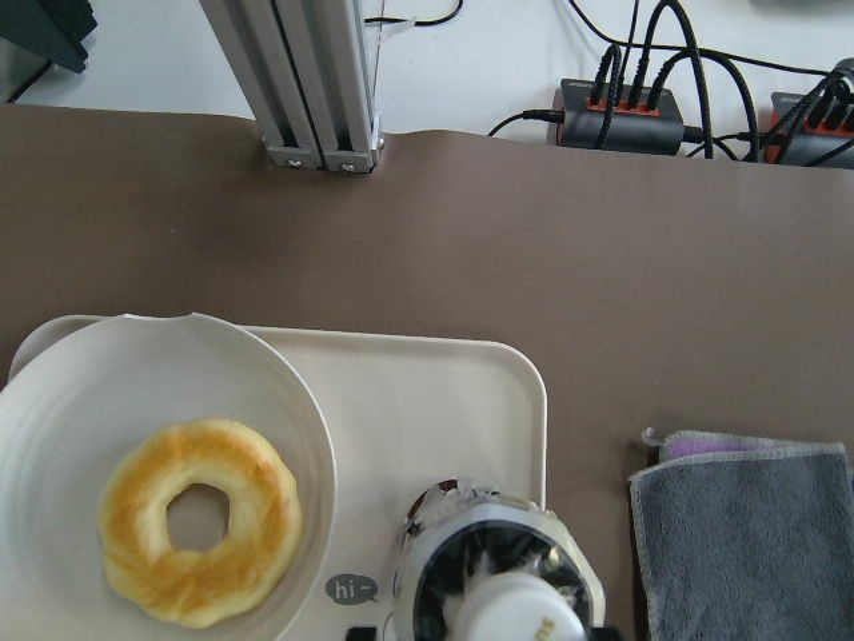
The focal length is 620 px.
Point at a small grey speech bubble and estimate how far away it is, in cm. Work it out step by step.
Location: (344, 588)
Edge pixels: (326, 589), (378, 589)
Apparent span = 378 - 326 = 52 px
Real span: about 2.9 cm
Distance from the camera = focal length * real span / apparent span = 620 * 2.9 / 52 = 34.6 cm
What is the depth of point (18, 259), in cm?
37.7
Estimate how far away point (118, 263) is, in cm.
37.7
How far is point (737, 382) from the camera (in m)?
0.369
